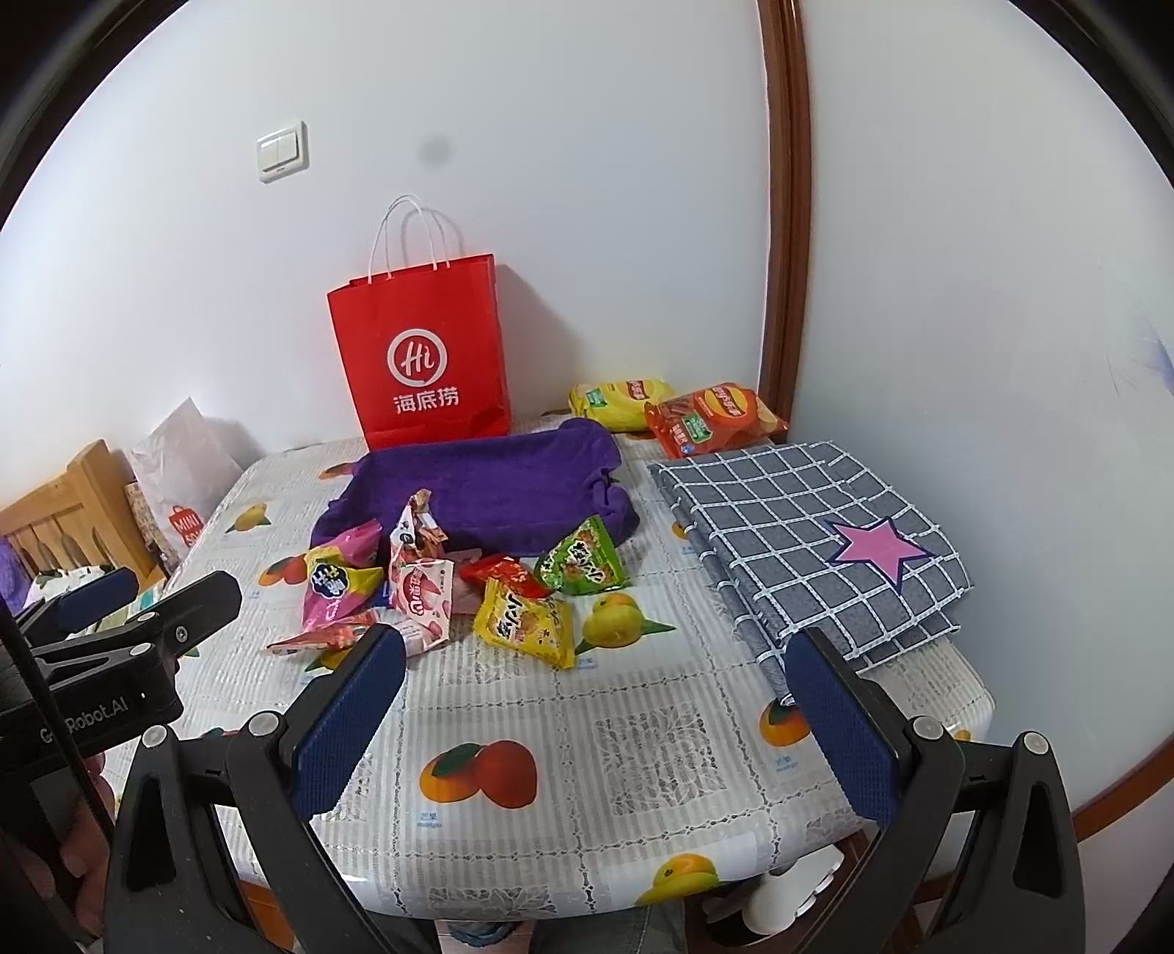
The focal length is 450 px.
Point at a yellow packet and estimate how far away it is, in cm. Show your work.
Location: (536, 627)
Endpoints: (521, 651), (538, 599)
Size in the image = sqrt((538 - 521)^2 + (651 - 599)^2) = 55 px
Physical size: about 4.3 cm
Distance from the camera = focal length * physical size / size in the image = 450 * 4.3 / 55 = 35.2 cm
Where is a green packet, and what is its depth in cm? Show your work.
Location: (585, 564)
Endpoints: (542, 581), (614, 548)
Size in the image = sqrt((614 - 542)^2 + (581 - 548)^2) = 79 px
Physical size: about 6.9 cm
Distance from the camera = focal length * physical size / size in the image = 450 * 6.9 / 79 = 39.3 cm
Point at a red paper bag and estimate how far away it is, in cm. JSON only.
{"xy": [417, 336], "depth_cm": 54.0}
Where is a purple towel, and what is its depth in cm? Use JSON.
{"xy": [515, 494], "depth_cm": 53.8}
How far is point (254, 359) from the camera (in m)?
0.596
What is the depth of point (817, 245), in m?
0.581
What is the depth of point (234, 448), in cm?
67.0
